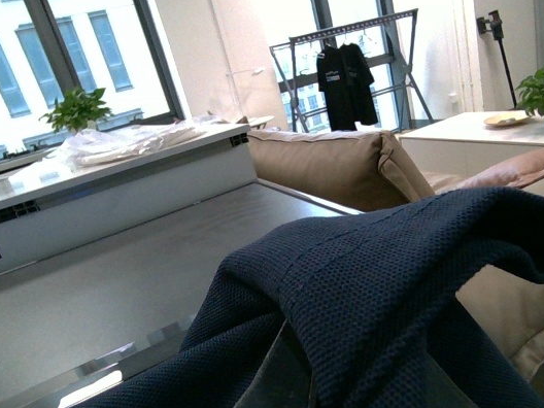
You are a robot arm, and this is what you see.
1. Which is closer to where the photo was taken from, the sofa @ (343, 165) or the spot at pixel (308, 253)?
I'd say the spot at pixel (308, 253).
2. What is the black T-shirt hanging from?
A dark metal clothes rack
3. Depth-wise, the spot at pixel (156, 376) or the spot at pixel (328, 303): which comes first?
It looks like the spot at pixel (328, 303) is nearer.
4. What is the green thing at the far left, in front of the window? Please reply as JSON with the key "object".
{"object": "potted plant"}
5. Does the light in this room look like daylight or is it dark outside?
Daylight, with bright windows
